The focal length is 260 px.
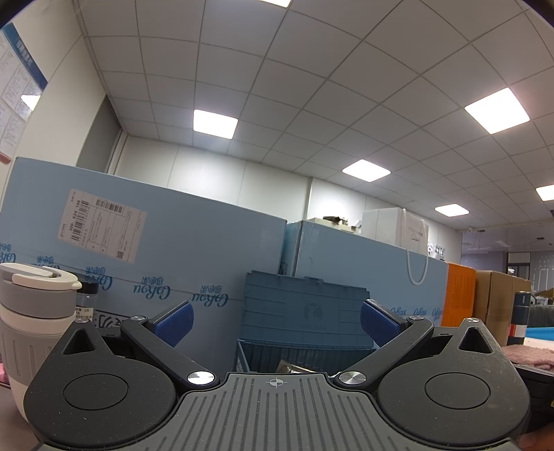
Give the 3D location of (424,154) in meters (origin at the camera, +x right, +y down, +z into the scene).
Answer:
(1.871, -1.095, 2.807)

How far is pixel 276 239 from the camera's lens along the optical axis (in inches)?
15.93

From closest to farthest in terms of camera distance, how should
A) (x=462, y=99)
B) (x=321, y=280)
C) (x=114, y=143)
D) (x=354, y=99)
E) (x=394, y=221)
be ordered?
(x=321, y=280), (x=394, y=221), (x=462, y=99), (x=354, y=99), (x=114, y=143)

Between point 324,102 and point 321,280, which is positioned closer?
point 321,280

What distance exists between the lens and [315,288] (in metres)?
0.38

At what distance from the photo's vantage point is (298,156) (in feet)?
12.34

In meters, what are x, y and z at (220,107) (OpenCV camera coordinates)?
(-0.684, -1.566, 2.731)

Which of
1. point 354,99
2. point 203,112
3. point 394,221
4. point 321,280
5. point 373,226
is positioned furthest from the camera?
point 203,112

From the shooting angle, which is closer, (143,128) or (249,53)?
(249,53)

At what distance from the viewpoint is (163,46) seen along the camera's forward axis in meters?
1.68

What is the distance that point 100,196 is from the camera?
0.961 ft

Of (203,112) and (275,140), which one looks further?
(275,140)

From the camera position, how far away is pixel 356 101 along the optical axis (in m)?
2.20

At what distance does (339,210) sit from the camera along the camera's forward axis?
454.6 centimetres

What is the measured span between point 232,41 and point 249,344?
224.6cm

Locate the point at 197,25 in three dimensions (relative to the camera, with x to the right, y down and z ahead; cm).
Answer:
(-64.5, -170.8, 145.7)

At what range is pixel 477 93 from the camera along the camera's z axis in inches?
57.84

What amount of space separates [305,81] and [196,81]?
1.13 m

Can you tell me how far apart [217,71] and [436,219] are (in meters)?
5.22

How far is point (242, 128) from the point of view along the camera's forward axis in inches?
125.29

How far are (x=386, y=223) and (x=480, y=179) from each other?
366.8cm

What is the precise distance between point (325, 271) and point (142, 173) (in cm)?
411.3

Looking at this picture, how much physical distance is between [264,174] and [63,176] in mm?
4118
